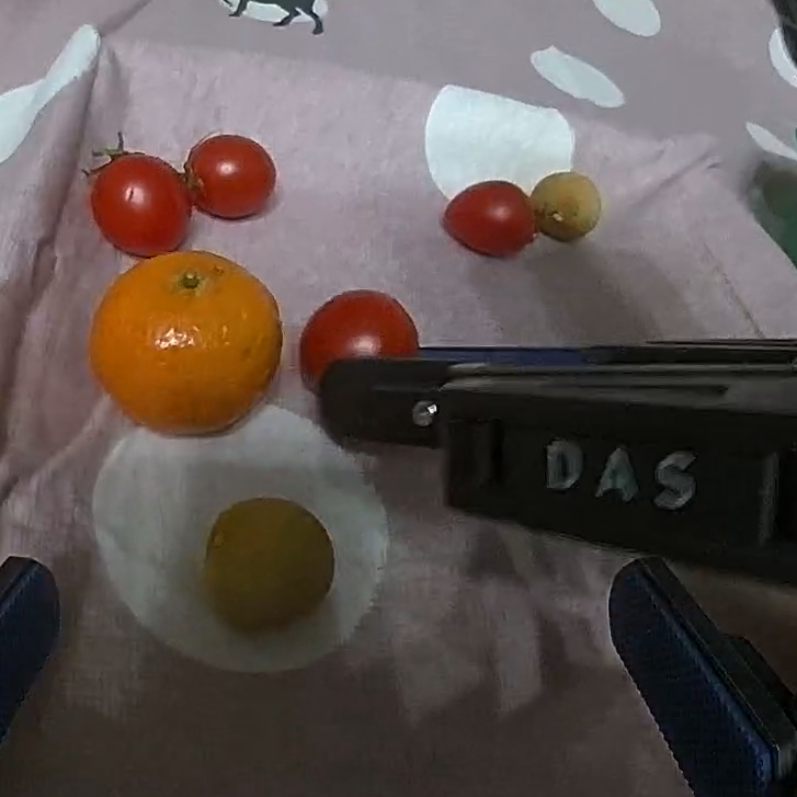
Question: How wide do my fingers need to spread to hold the orange @ (186, 334)? Roughly is fine.
Answer: 0.04 m

Question: I'm trying to figure out if the darker red tomato @ (356, 325) or the small yellow fruit @ (272, 557) is closer to the camera. Which?
Answer: the small yellow fruit

Question: please estimate depth for the orange @ (186, 334)
Roughly is fine.
Answer: 0.14 m

